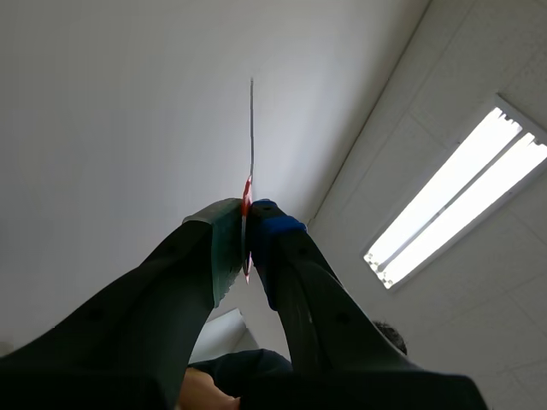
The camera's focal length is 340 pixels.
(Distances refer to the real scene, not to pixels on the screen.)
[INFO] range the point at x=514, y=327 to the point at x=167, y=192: 5ft.
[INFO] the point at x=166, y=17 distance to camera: 3ft.
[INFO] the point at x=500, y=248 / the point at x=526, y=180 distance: 1ft.
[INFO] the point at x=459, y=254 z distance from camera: 5ft.
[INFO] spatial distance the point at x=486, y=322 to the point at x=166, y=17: 5ft.
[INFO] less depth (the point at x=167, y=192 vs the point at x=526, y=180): The point at x=526, y=180.
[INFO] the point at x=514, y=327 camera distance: 4ft.
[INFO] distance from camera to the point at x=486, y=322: 5ft.
